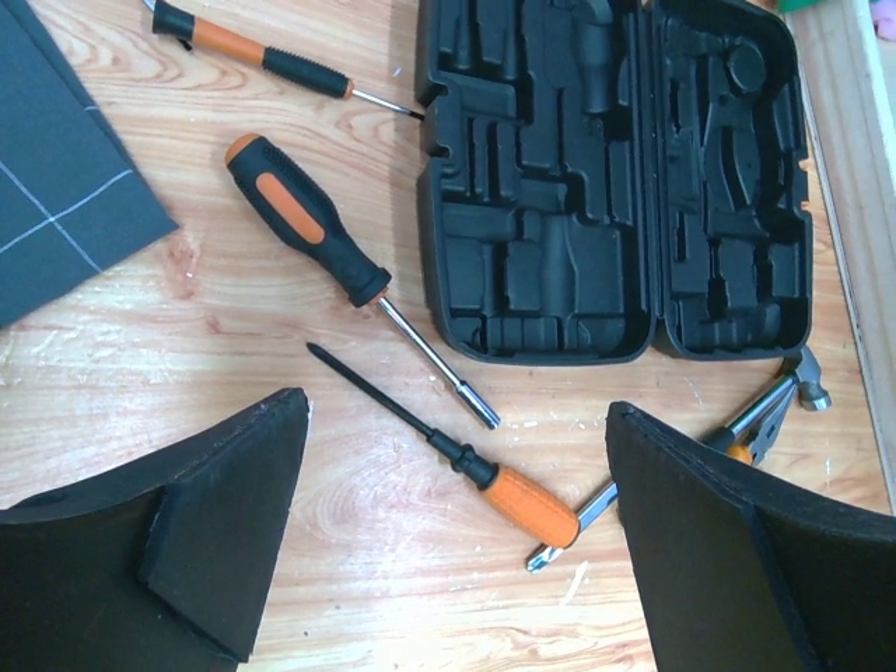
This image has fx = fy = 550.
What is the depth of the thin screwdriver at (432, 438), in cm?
30.9
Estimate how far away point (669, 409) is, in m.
0.380
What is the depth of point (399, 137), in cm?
30.8
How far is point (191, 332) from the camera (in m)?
0.260
